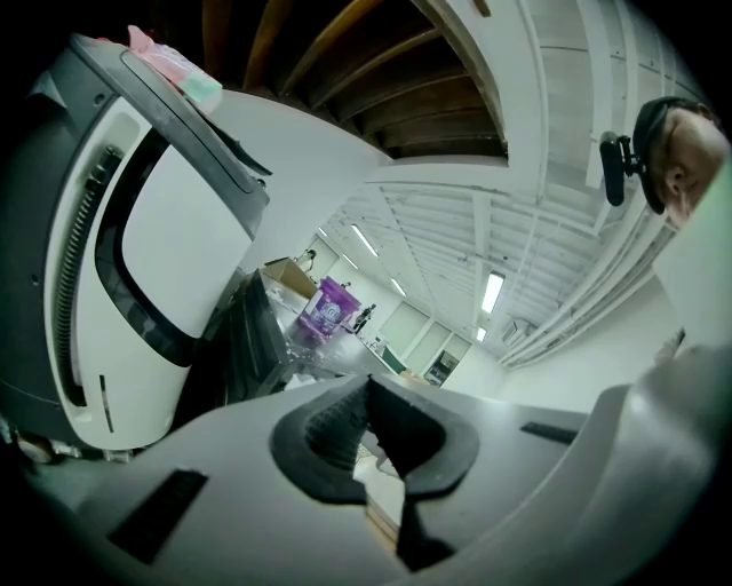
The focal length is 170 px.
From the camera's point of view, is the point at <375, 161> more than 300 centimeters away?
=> No
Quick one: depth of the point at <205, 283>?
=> 27 centimeters
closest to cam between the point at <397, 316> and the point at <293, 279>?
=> The point at <293, 279>
